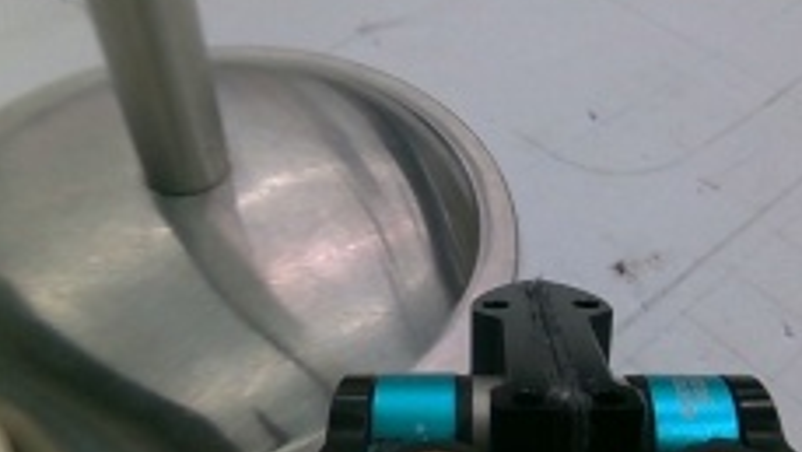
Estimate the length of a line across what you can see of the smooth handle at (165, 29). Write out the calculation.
Actual size: about 1.7 cm
Edges: (105, 50), (198, 19)
Size in pixels = sqrt((198 - 105)^2 + (50 - 19)^2) = 98 px
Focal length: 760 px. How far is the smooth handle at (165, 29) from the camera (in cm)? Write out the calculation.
Depth = focal length * actual size / size in pixels = 760 * 1.7 / 98 = 13.2 cm
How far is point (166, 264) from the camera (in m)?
0.164
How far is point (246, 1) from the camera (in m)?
0.246
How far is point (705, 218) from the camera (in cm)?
19.4
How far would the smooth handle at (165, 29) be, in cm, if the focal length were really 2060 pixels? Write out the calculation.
Depth = focal length * actual size / size in pixels = 2060 * 1.7 / 98 = 35.7 cm
